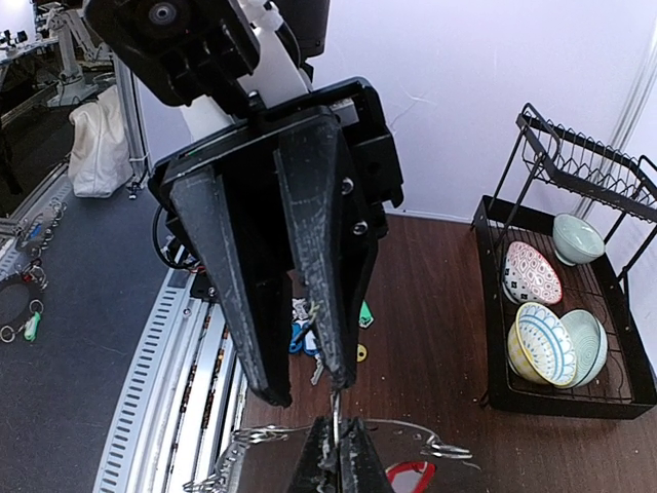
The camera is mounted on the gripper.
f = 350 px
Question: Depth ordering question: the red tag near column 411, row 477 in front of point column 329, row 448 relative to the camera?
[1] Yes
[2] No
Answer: 2

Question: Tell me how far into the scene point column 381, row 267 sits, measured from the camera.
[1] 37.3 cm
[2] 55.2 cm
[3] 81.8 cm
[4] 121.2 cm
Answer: 2

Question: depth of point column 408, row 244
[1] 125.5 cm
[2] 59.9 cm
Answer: 2

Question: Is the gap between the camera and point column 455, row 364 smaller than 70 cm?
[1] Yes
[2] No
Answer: 1

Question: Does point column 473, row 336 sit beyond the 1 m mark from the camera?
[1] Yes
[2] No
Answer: 2

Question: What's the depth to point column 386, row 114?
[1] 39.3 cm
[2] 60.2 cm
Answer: 2

